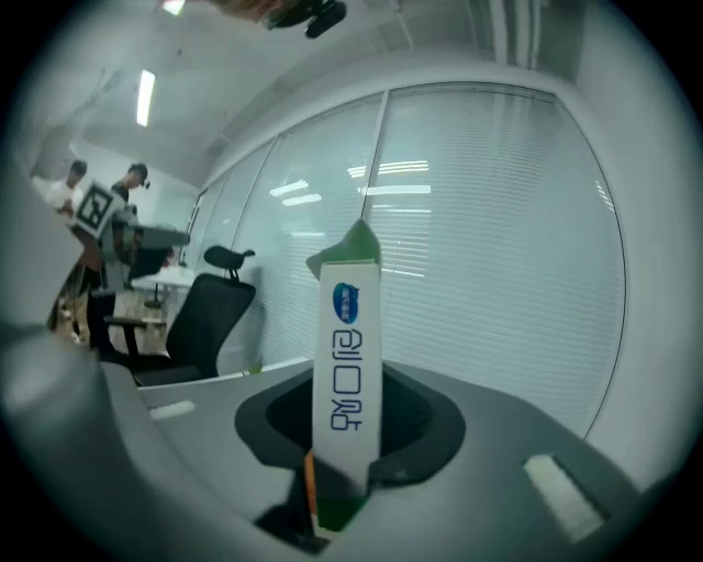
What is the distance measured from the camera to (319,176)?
0.79 meters

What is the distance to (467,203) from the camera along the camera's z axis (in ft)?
1.48

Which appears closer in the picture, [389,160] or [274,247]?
[389,160]

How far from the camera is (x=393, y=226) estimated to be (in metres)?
0.56

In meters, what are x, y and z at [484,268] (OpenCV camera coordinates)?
(0.384, -0.029, 0.407)

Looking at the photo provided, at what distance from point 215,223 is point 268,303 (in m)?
1.48

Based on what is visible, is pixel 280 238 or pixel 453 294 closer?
pixel 453 294

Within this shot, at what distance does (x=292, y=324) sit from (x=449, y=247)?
0.70m

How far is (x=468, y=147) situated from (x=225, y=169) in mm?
2842

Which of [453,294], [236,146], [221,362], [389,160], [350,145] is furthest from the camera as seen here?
[236,146]

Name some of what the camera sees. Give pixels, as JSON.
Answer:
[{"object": "bandage box", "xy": [349, 378]}]

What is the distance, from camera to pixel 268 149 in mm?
1200

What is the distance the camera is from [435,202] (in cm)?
50.2

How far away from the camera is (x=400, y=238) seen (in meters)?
0.54

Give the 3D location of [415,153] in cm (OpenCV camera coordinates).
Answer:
(25.7, -51.0, 55.7)

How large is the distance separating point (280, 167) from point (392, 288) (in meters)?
1.16

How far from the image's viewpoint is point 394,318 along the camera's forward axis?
0.51m

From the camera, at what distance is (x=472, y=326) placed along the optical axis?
0.40m
